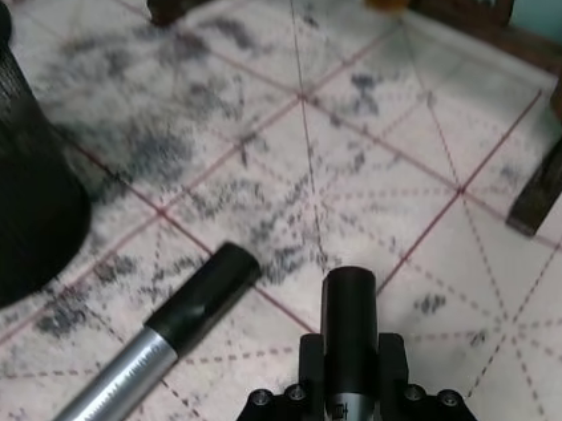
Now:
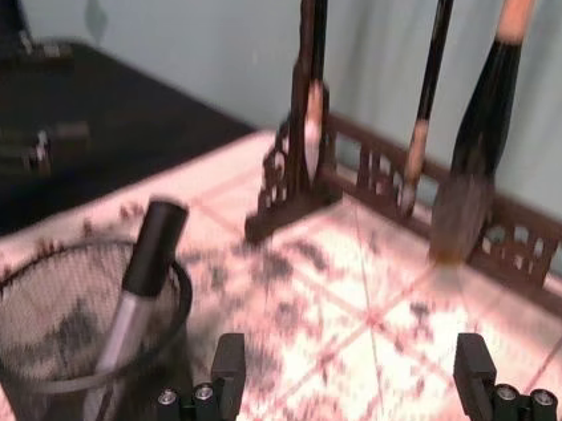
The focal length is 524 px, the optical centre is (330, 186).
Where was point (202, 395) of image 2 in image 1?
on the gripper
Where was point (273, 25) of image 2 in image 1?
out of view
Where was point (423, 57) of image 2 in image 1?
out of view
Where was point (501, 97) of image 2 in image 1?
out of view
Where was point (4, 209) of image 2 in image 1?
out of view
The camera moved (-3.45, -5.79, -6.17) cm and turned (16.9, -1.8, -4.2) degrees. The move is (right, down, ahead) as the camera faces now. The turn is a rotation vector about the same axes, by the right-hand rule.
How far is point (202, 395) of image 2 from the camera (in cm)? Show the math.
Match in image 1: it moves with the camera, so can't triangulate
Depth ≈ 14.3 cm
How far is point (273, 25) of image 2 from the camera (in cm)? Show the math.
Match in image 1: out of view, so can't triangulate
Depth ≈ 53.4 cm
